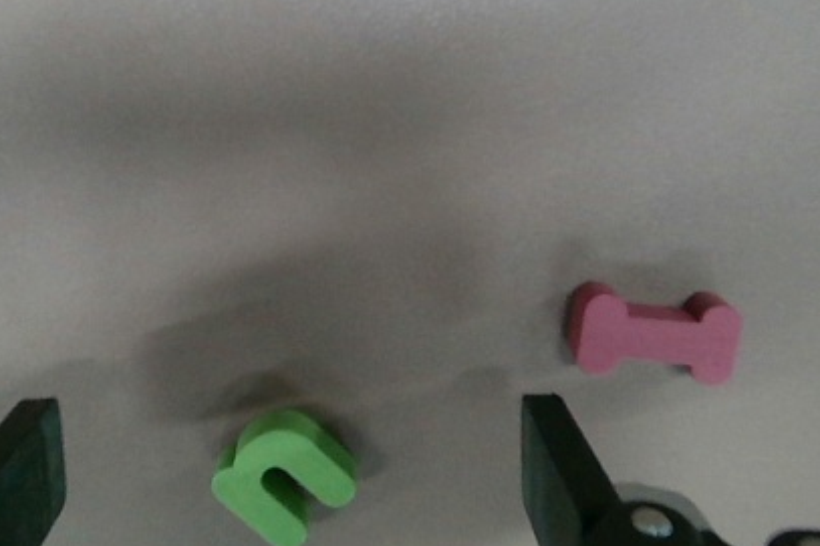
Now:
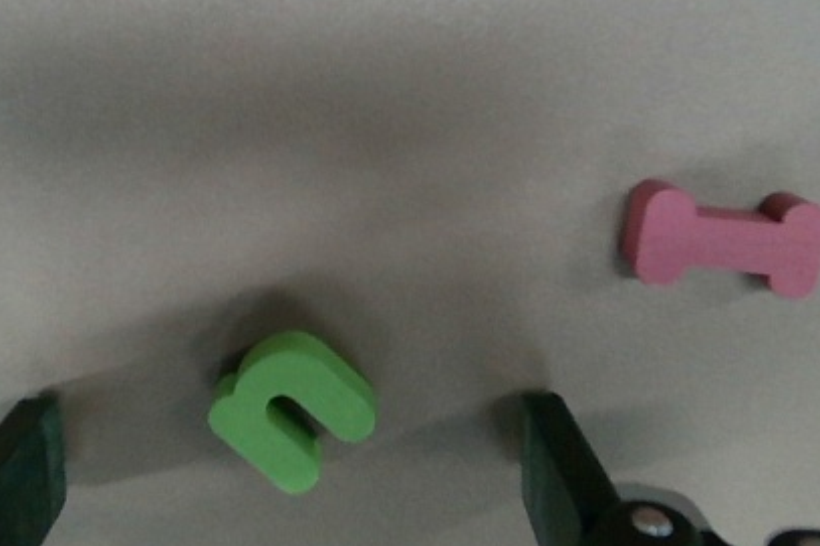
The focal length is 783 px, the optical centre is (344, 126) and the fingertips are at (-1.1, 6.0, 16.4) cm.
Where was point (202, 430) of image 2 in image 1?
[204, 491]
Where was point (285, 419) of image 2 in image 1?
[279, 490]
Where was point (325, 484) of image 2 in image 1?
[312, 542]
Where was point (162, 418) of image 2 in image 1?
[165, 471]
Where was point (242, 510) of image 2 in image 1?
out of view
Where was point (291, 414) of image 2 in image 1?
[283, 485]
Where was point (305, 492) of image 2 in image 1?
out of view
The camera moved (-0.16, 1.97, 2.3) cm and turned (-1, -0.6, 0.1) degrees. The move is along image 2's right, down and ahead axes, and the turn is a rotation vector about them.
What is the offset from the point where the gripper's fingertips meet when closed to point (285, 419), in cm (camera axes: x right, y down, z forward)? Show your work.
Same point in image 1: (279, 490)
Lens distortion: small
Corrected for the turn = (279, 490) rotated by (1, 0.6, -0.1) degrees = (288, 473)
Shift in y = 473 − 419 = 54 px
Pixels from centre = 473 − 126 = 347 px
Depth = (focal length × move down − pixels from centre × move ahead) ÷ shift = (783 × 1.97 − 347 × 2.3) ÷ 54 = (1542.51 − 798.1) ÷ 54 = 744.41 ÷ 54 = 13.8 cm
Right of the camera = (x − centre x) × depth ÷ focal length = (285 − 344) × 13.8 ÷ 783 = -1.0 cm
Down from the camera = (y − centre y) × depth ÷ focal length = (419 − 126) × 13.8 ÷ 783 = 5.2 cm
Offset = (right, down, depth) − fingertips = (-1.0, 5.2, 13.8) − (-1.1, 6.0, 16.4) = (0.1, -0.8, -2.6) cm
Between the fingers? maybe
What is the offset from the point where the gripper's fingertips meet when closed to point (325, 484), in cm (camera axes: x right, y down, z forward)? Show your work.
Same point in image 1: (312, 542)
Lens distortion: small
Corrected for the turn = (312, 542) rotated by (1, 0.6, -0.1) degrees = (321, 525)
Shift in y = 525 − 484 = 41 px
Pixels from centre = 525 − 126 = 399 px
Depth = (focal length × move down − pixels from centre × move ahead) ÷ shift = (783 × 1.97 − 399 × 2.3) ÷ 41 = (1542.51 − 917.7) ÷ 41 = 624.81 ÷ 41 = 15.2 cm
Right of the camera = (x − centre x) × depth ÷ focal length = (325 − 344) × 15.2 ÷ 783 = -0.4 cm
Down from the camera = (y − centre y) × depth ÷ focal length = (484 − 126) × 15.2 ÷ 783 = 6.9 cm
Offset = (right, down, depth) − fingertips = (-0.4, 6.9, 15.2) − (-1.1, 6.0, 16.4) = (0.7, 0.9, -1.2) cm
Between the fingers? yes
